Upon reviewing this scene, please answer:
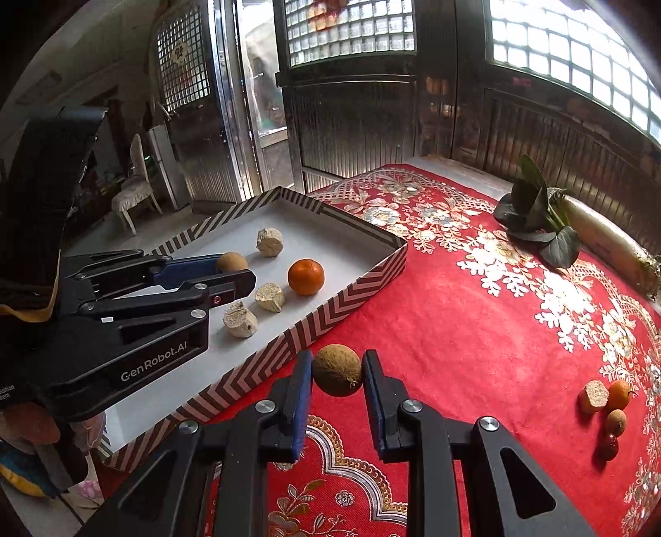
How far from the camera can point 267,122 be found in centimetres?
167.7

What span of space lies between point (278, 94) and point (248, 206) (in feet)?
6.538

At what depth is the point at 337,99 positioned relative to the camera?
726mm

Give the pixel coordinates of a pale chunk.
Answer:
(593, 395)

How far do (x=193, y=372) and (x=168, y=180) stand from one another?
272.9 cm

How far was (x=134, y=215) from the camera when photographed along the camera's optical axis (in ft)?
7.688

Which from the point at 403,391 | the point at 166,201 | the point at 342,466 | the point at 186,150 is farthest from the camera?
the point at 166,201

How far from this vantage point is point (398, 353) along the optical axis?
19.4cm

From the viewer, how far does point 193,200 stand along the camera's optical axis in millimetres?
2103

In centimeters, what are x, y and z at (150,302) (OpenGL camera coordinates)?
(-8.2, -0.4, -9.4)

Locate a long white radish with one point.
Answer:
(607,244)

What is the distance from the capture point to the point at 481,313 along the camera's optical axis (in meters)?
0.212

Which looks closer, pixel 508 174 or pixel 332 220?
pixel 332 220

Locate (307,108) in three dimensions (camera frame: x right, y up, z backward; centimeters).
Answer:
(-10.6, 77.8, -86.3)

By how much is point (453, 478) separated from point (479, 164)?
70.1 cm

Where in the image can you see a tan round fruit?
[616, 421]

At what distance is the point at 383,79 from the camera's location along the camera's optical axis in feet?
1.801

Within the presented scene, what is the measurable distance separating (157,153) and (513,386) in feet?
9.482

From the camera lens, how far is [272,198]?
352mm

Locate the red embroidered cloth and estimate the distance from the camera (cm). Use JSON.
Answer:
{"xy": [455, 322], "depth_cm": 20.8}

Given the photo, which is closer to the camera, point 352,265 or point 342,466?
point 342,466
